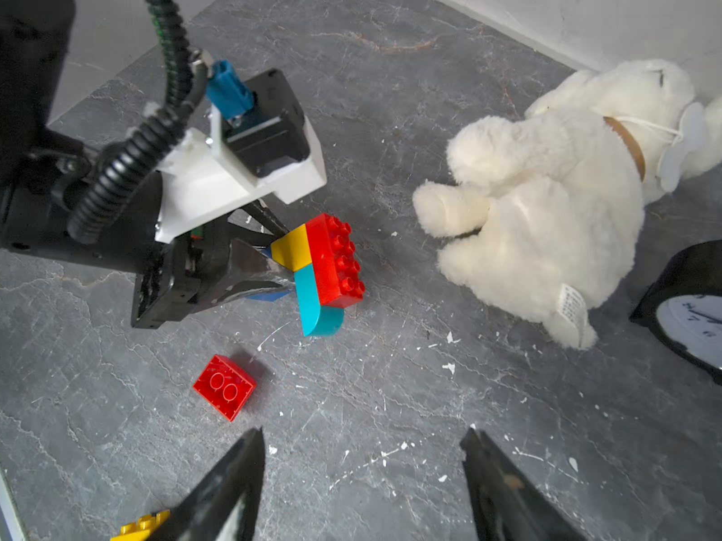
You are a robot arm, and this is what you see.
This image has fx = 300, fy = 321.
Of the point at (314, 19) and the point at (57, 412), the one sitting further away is the point at (314, 19).
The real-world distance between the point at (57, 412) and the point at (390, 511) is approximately 32.6 centimeters.
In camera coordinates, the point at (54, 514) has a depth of 27.1 centimeters.
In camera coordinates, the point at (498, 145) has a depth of 18.5 centimeters.
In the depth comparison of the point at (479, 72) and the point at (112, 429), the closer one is the point at (112, 429).
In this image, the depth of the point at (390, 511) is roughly 23.6 centimeters.
